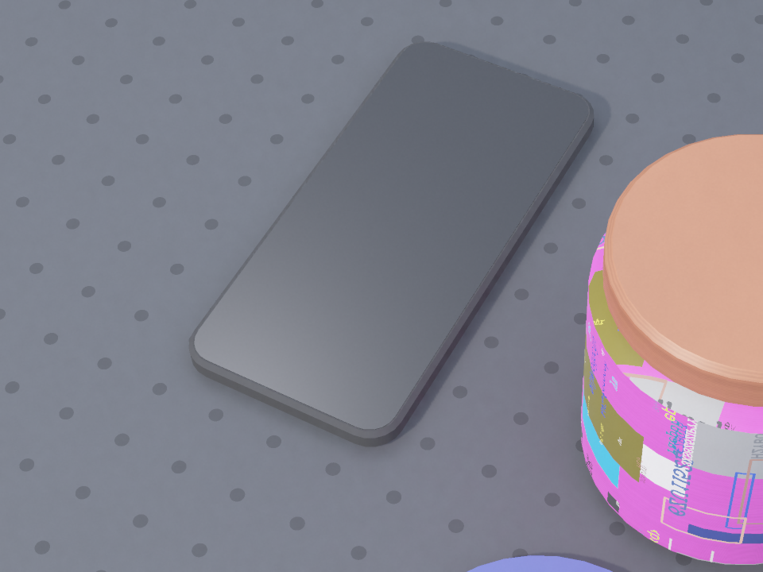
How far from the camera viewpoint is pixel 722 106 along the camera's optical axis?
0.63 metres

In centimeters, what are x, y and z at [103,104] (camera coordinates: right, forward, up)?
(-9.9, 65.1, 6.5)

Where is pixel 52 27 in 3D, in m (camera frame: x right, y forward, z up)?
(-0.121, 0.676, 0.095)

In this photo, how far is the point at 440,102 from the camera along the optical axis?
63.2 cm

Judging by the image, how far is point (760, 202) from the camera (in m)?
0.48

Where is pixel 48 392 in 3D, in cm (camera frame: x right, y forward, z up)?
(-10.5, 57.9, -3.4)

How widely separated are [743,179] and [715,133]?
5.51 inches

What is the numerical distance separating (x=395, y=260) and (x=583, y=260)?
0.06 metres

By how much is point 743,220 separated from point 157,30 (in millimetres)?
271

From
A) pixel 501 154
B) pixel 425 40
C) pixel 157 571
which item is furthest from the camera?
pixel 425 40

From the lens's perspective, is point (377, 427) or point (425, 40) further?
point (425, 40)

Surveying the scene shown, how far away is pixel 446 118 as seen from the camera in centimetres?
62.7

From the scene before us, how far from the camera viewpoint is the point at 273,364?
570 millimetres

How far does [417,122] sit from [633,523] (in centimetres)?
16.9

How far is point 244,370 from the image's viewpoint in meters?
0.57

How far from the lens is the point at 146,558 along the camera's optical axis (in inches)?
21.31

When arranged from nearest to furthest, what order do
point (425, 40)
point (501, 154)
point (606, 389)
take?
1. point (606, 389)
2. point (501, 154)
3. point (425, 40)

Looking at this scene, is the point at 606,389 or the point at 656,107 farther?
the point at 656,107

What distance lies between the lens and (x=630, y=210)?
486mm

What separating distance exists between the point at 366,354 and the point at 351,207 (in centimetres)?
5.9

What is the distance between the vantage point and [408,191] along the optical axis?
0.61 meters

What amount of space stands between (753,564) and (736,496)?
0.04 metres
